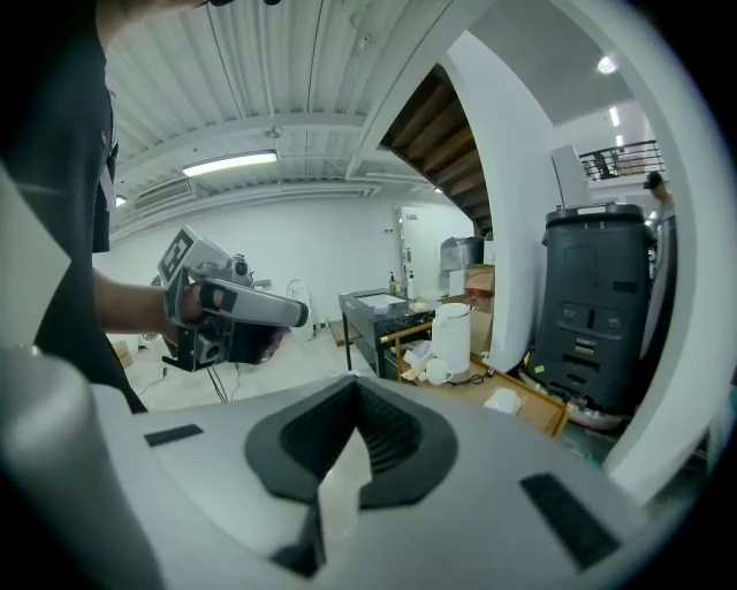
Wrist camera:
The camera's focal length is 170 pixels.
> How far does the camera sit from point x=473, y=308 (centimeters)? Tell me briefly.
Close to 135 cm.
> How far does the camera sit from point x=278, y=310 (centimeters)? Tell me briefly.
Close to 14 cm.
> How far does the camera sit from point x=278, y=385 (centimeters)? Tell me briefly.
Close to 167 cm.
